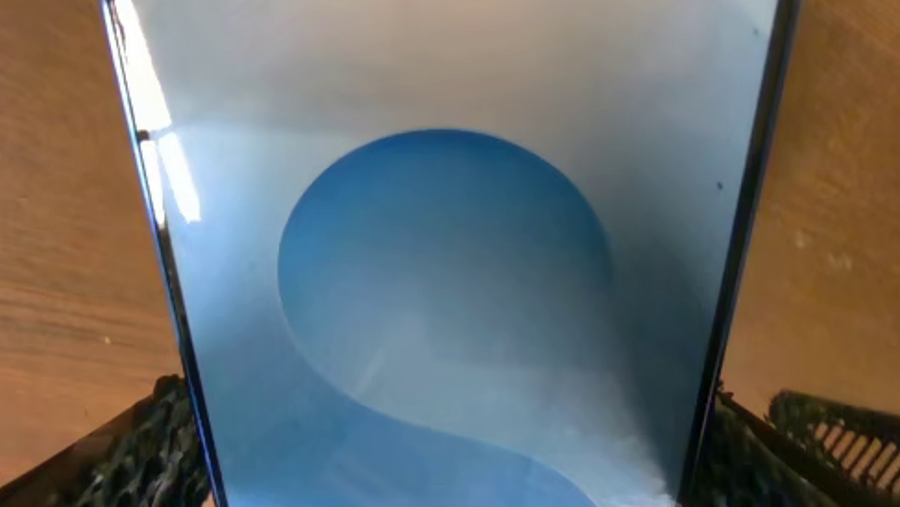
how much do i slide the jaws over and up or down so they're lined up on the phone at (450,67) -> 0 mm left; 56 mm up
What's the z-distance of the phone from the camera? -> 68 mm
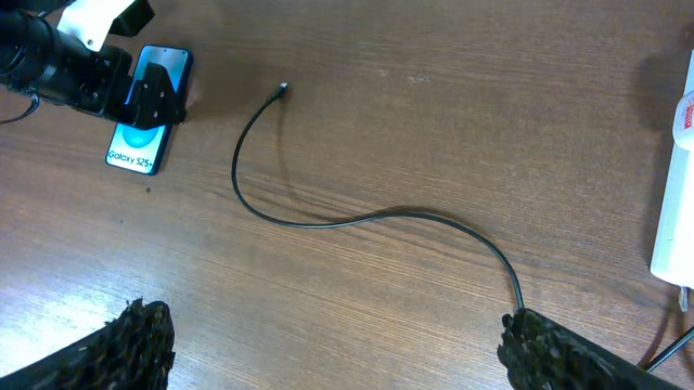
What's the z-distance of the phone from the camera? -> 419 mm
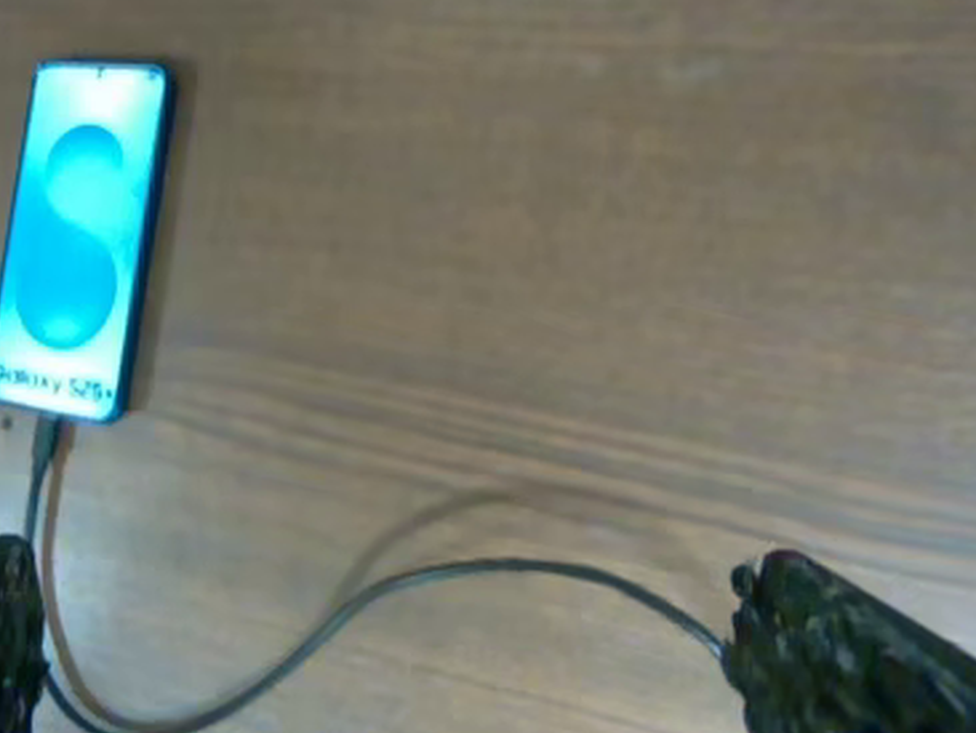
What's the z-distance of the phone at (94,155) from the camera? -> 387 mm
